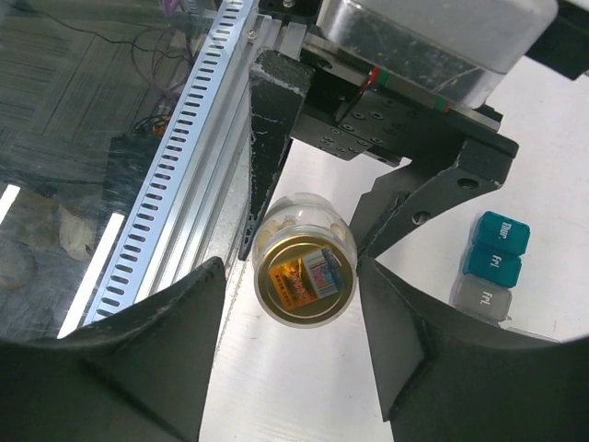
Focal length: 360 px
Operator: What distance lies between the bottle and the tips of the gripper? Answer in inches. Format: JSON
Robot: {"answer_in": 0.7}
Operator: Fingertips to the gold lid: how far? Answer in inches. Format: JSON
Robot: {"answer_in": 0.6}
